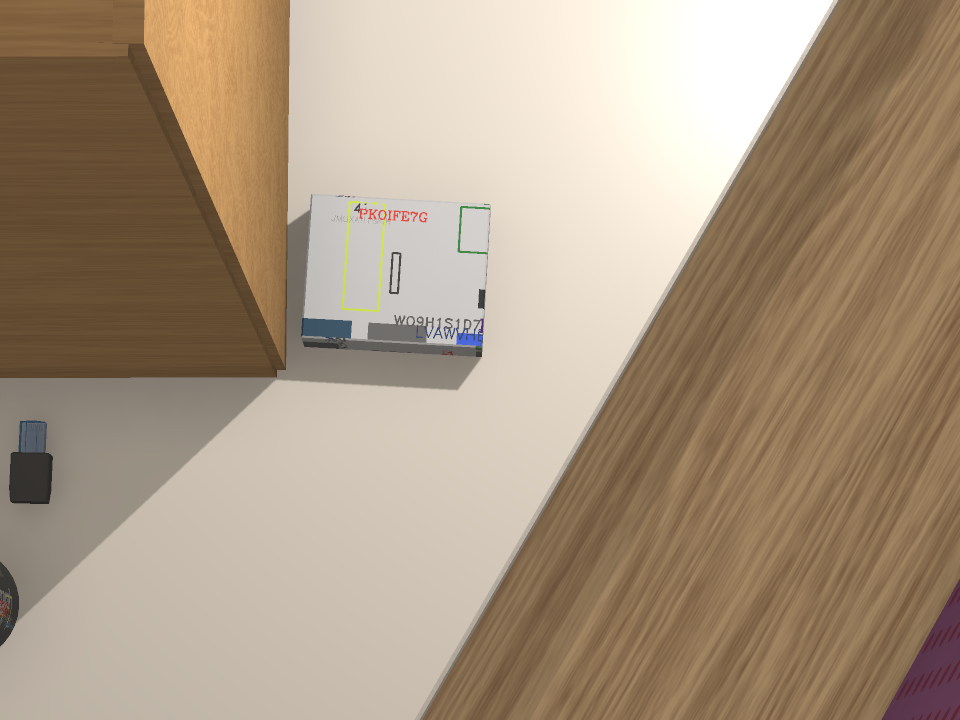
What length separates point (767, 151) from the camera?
2.136 m

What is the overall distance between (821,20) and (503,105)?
0.158 meters

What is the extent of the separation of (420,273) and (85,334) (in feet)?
0.570

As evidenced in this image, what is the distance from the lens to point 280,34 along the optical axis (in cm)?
131.8

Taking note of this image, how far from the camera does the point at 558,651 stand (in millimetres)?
2076

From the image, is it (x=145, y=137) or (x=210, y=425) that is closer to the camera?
(x=145, y=137)

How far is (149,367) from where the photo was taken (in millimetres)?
1322

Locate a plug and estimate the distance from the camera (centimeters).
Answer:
(31, 466), 133.3 centimeters

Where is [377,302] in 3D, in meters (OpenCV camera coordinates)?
(-0.047, -0.027, 1.329)

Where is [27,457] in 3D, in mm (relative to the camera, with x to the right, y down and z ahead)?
(-210, 45, 1334)

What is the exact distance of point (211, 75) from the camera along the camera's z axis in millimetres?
989

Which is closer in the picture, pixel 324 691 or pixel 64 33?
pixel 64 33

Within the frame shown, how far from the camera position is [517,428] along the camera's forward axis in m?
1.347

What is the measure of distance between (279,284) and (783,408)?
0.857 metres

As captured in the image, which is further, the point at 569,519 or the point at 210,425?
the point at 569,519

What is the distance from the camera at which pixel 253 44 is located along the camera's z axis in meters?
1.167

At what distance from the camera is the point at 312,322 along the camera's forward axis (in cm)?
132.8

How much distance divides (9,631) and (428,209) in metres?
0.274
